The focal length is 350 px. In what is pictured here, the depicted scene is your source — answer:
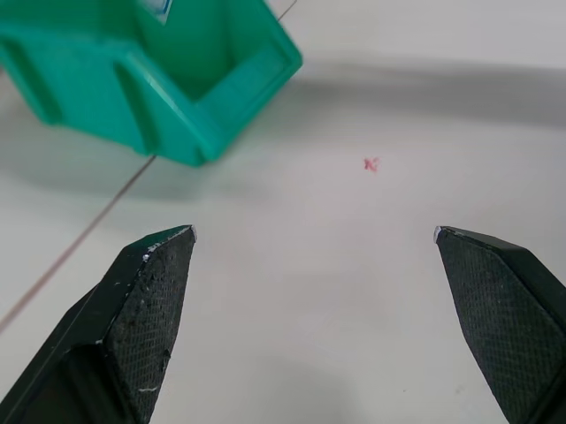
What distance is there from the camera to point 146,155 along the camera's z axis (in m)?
0.226

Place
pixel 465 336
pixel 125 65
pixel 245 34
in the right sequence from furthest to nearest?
1. pixel 245 34
2. pixel 125 65
3. pixel 465 336

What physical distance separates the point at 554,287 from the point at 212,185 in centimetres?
17.3

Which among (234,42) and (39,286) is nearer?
(39,286)

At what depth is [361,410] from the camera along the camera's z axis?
11.3 cm

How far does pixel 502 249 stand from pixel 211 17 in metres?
0.233

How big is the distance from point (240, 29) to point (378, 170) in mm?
131

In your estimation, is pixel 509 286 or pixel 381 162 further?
pixel 381 162

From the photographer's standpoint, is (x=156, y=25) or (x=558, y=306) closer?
(x=558, y=306)

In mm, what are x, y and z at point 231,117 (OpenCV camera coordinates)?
(-29, -55, 198)

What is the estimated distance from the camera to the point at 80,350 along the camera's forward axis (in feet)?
0.182

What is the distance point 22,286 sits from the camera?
167 millimetres

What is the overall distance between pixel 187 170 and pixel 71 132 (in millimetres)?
100

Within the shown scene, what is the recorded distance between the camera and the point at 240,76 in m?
0.211

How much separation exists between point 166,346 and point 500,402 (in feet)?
0.240

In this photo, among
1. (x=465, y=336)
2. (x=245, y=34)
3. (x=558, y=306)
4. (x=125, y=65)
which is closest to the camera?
(x=558, y=306)

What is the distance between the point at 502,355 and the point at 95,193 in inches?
8.33

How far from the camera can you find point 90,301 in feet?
0.208

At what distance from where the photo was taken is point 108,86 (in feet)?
0.596

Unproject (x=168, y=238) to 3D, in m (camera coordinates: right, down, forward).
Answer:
(-0.028, 0.006, 0.085)

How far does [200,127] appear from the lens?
0.586ft

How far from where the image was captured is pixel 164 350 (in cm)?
7.7

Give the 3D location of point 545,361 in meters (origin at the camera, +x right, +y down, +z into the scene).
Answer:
(0.047, 0.026, 0.061)
